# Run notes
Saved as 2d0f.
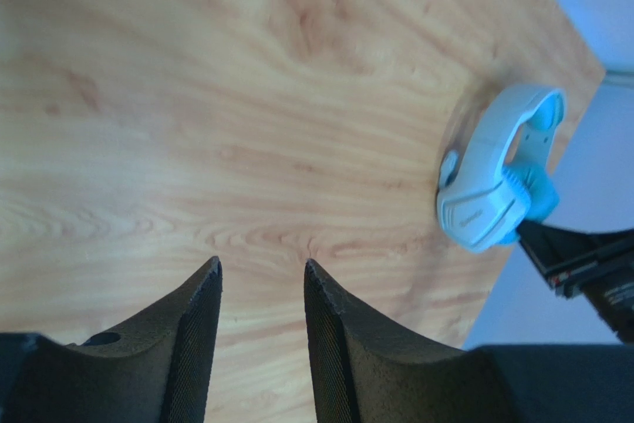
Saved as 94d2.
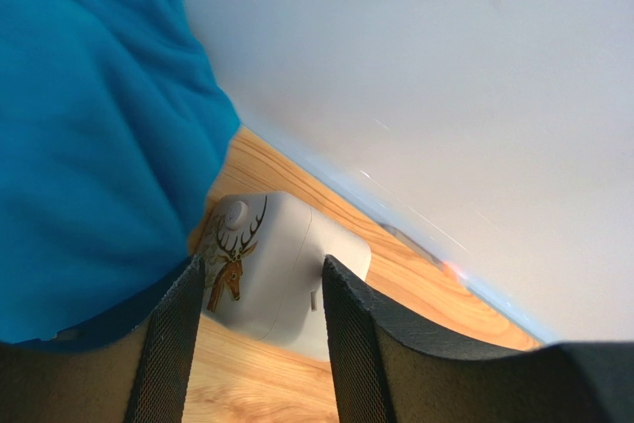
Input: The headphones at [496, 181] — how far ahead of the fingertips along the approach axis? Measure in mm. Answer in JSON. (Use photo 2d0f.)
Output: {"value_mm": 223}
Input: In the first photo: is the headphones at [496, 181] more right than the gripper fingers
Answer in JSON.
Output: {"value": true}
